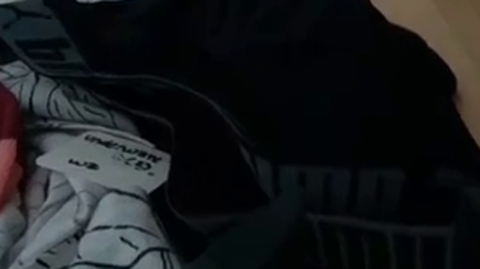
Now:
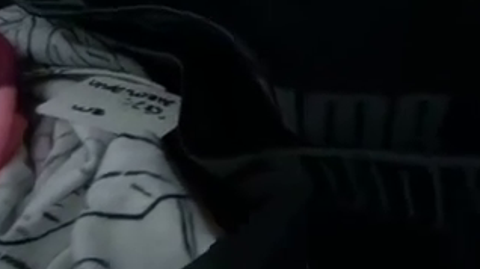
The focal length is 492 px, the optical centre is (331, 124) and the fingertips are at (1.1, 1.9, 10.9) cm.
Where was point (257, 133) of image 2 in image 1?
[236, 197]
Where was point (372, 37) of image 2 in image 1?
[342, 116]
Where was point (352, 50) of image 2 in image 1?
[324, 127]
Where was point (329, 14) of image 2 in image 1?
[306, 93]
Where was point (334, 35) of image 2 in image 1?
[309, 112]
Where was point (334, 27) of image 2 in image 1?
[310, 106]
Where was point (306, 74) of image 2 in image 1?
[284, 144]
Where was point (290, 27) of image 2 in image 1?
[271, 103]
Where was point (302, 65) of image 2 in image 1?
[280, 139]
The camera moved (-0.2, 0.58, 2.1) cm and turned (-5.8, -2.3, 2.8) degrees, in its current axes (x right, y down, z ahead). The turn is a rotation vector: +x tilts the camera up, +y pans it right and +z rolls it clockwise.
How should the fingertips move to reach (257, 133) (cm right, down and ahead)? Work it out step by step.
Match in image 1: (236, 197)
Lens distortion: small, but the point shifts too little to triangulate reliably
Depth by eye ≈ 14.5 cm
Right of the camera = (x − centre x) × depth ÷ focal length = (257 − 331) × 14.5 ÷ 492 = -2.2 cm
Down from the camera = (y − centre y) × depth ÷ focal length = (133 − 124) × 14.5 ÷ 492 = 0.3 cm
Offset = (right, down, depth) − fingertips = (-2.2, 0.3, 14.5) − (1.1, 1.9, 10.9) = (-3.3, -1.6, 3.6) cm
Between the fingers? no
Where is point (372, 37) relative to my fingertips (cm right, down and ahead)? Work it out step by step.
Match in image 1: (342, 116)
Lens distortion: small
With the camera's turn undone = (342, 116) rotated by (5.8, 2.3, -2.8) degrees = (360, 65)
Shift in y = 65 − 37 = 28 px
Pixels from centre = 65 − 124 = -59 px
Depth = (focal length × move down − pixels from centre × move ahead) ÷ shift = (492 × 0.58 − (-59) × 2.1) ÷ 28 = (285.36 − (-123.9)) ÷ 28 = 409.26 ÷ 28 = 14.6 cm
Right of the camera = (x − centre x) × depth ÷ focal length = (372 − 331) × 14.6 ÷ 492 = 1.2 cm
Down from the camera = (y − centre y) × depth ÷ focal length = (37 − 124) × 14.6 ÷ 492 = -2.6 cm
Offset = (right, down, depth) − fingertips = (1.2, -2.6, 14.6) − (1.1, 1.9, 10.9) = (0.1, -4.5, 3.7) cm
Between the fingers? no
